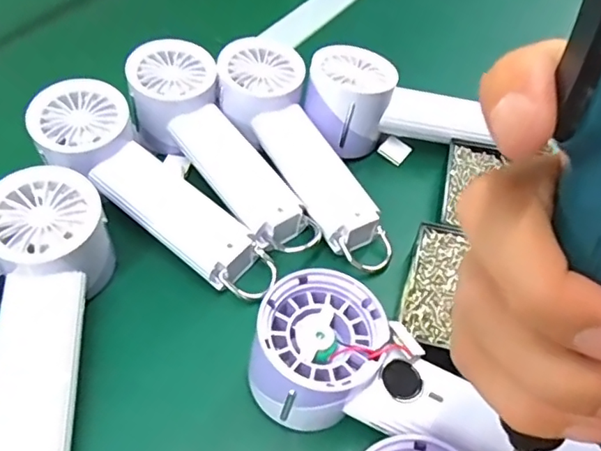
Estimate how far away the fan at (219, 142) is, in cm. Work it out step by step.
Edge pixels: (155, 40), (289, 253)
Real size ≈ 18.2 cm
Size in the image = sqrt((289 - 155)^2 + (253 - 40)^2) = 252 px
Focal length ≈ 550 px
Distance = focal length * real size / size in the image = 550 * 18.2 / 252 = 39.7 cm
